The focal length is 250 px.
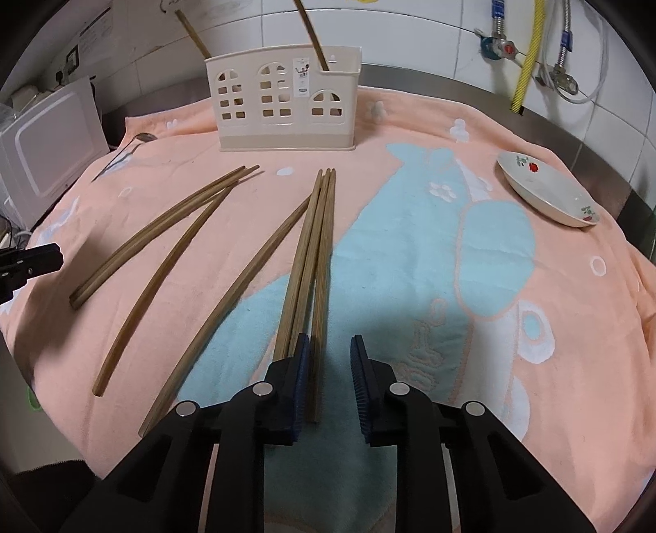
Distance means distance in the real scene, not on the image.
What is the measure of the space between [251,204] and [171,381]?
16.3cm

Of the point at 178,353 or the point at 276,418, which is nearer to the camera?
the point at 276,418

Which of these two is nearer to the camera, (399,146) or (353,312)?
(353,312)

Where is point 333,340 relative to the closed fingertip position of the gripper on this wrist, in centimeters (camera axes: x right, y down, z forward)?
(0.2, -0.3, 0.7)

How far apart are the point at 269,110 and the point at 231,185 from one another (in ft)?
0.377

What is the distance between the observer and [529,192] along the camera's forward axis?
0.710ft

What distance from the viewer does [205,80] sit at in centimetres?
32.4

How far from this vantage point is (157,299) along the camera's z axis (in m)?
0.150

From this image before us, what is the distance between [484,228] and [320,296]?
17.3cm

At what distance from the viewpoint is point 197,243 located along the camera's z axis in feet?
0.605

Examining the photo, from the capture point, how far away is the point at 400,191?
23.6 centimetres

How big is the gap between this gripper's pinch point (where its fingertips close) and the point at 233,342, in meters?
0.055

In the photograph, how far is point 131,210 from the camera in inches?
8.72

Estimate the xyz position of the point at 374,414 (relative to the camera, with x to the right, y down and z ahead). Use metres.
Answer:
(0.015, 0.042, 0.069)

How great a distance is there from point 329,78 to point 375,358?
286 mm

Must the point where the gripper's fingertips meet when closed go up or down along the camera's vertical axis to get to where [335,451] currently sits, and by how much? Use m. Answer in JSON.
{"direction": "down", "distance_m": 0.044}

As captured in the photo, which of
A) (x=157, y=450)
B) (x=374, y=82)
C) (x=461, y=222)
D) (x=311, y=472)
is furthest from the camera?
(x=374, y=82)

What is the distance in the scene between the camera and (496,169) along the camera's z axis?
0.964 ft

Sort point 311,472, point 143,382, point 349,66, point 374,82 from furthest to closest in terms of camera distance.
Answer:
point 374,82, point 349,66, point 143,382, point 311,472

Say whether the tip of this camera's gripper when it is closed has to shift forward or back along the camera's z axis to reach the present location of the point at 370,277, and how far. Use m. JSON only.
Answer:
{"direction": "forward", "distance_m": 0.035}

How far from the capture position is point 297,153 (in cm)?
29.1

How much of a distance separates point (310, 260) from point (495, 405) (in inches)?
5.91

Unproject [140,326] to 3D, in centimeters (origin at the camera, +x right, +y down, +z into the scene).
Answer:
(-12.7, 3.3, 13.5)

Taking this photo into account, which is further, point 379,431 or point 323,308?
point 323,308

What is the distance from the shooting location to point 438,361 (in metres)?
0.127

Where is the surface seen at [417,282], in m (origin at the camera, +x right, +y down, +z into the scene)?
(0.061, 0.002, 0.162)

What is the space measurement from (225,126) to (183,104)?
9.08 inches
